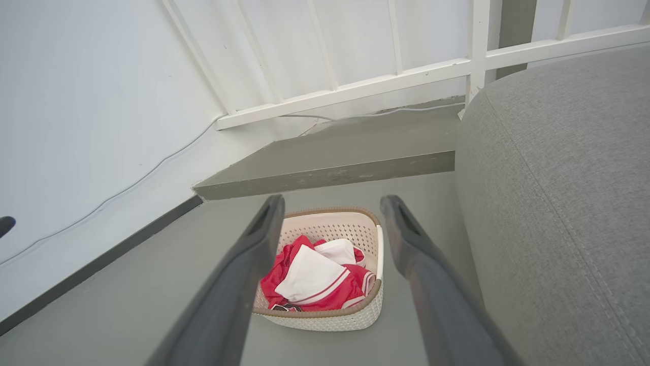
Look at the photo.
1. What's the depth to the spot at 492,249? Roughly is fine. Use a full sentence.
In this image, the depth of the spot at 492,249 is roughly 0.31 metres.
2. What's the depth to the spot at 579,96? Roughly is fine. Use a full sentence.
In this image, the depth of the spot at 579,96 is roughly 0.28 metres.
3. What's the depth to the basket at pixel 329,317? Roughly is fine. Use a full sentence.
In this image, the depth of the basket at pixel 329,317 is roughly 0.38 metres.
